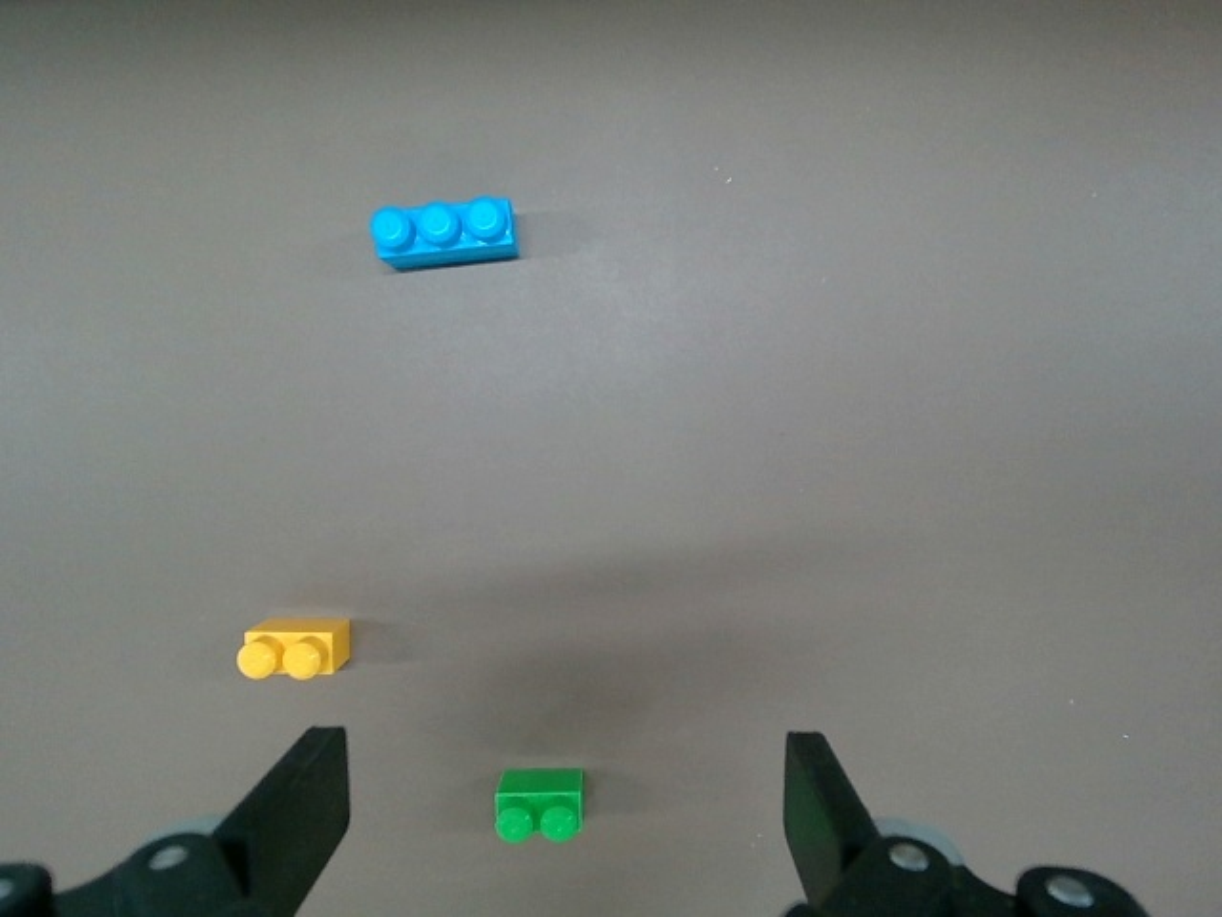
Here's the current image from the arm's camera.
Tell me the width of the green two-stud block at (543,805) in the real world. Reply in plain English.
The span of the green two-stud block at (543,805) from edge to edge is 63 mm.
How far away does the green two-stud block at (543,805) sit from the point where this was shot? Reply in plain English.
Judging by eye, the green two-stud block at (543,805) is 531 mm from the camera.
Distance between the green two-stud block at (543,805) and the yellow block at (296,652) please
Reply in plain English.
The distance from the green two-stud block at (543,805) to the yellow block at (296,652) is 205 mm.
